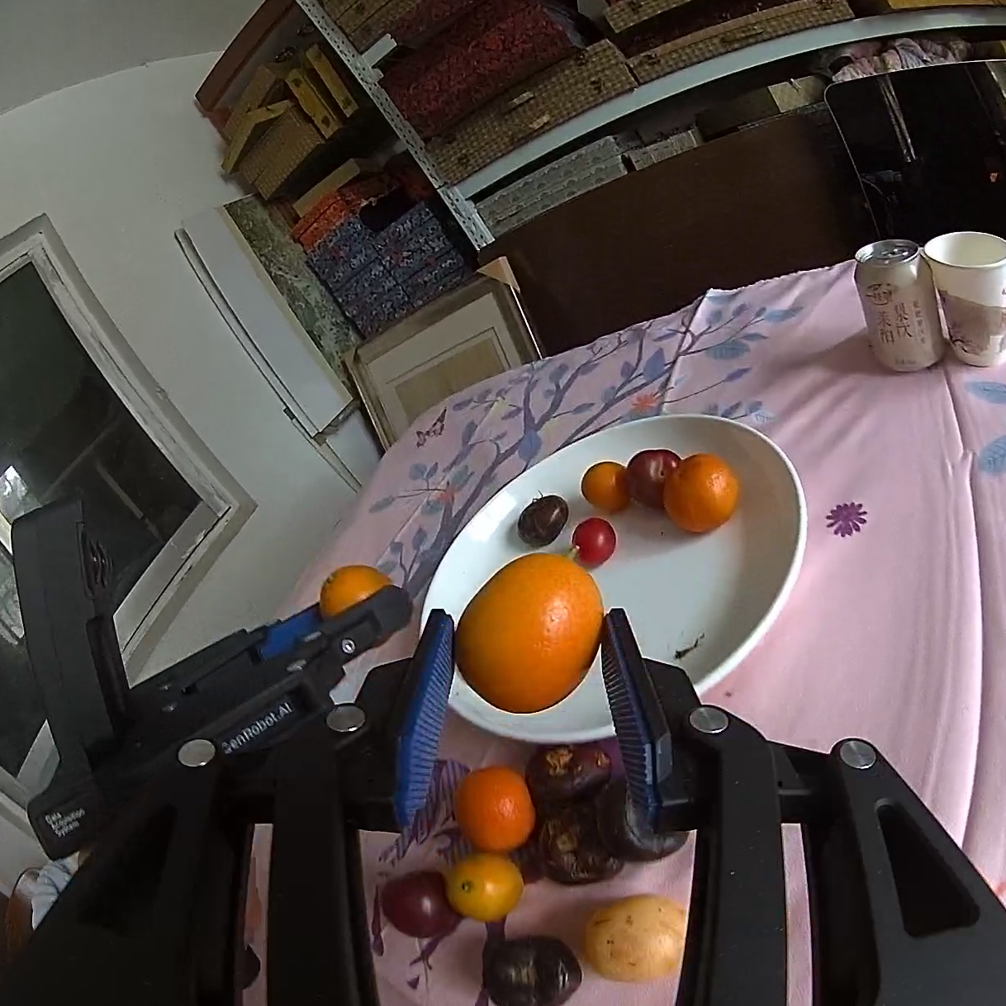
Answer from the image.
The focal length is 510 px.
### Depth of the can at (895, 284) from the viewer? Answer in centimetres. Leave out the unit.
26.0

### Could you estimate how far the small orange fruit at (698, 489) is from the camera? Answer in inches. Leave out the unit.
11.1

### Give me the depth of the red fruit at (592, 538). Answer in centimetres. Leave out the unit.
32.2

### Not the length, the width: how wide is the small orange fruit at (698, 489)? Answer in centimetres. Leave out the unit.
4.6

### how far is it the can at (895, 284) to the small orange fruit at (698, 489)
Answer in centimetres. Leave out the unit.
21.0

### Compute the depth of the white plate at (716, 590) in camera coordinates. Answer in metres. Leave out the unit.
0.263

